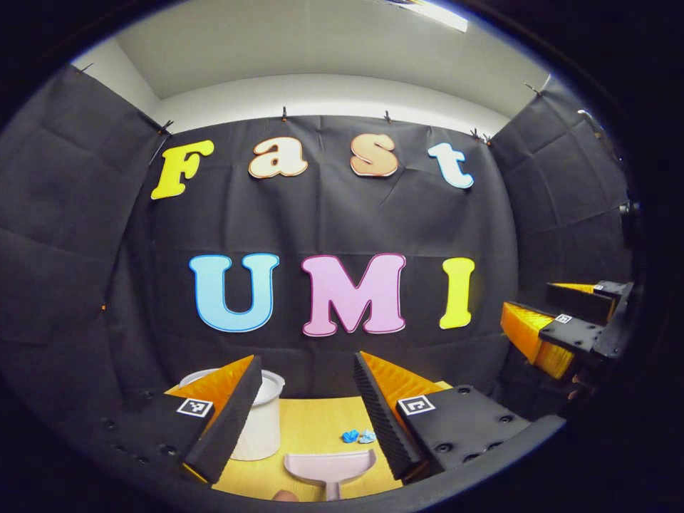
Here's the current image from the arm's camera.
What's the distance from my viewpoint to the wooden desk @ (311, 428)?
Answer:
0.465 m
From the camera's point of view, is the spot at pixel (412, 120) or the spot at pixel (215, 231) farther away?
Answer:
the spot at pixel (412, 120)
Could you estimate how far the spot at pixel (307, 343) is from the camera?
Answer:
0.632 m
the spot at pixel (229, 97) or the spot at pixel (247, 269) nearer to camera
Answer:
the spot at pixel (247, 269)
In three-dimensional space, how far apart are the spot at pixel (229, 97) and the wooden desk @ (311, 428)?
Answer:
1.546 m
